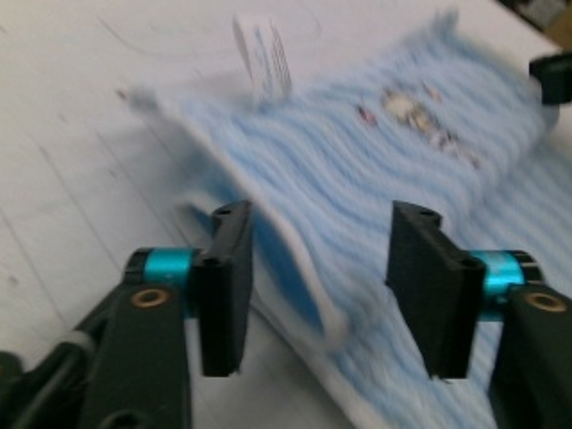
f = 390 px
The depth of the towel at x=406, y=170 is 18.7 cm.
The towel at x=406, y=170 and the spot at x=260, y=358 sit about 11.5 cm from each other.
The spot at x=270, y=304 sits 10.8 cm from the camera.
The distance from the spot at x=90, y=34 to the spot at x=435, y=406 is 20.5 cm.
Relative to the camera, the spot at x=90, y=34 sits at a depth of 17.9 cm.
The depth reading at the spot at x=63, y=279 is 11.2 cm.
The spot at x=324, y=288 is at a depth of 11.0 cm.
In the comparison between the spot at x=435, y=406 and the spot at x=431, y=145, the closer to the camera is the spot at x=435, y=406.
